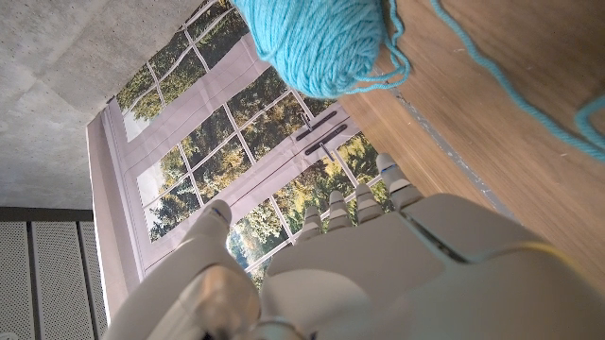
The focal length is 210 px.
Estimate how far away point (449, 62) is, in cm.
15.7
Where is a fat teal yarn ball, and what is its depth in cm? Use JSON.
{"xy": [319, 37], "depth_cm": 16.7}
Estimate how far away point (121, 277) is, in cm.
65.7
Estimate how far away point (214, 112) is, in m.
0.680
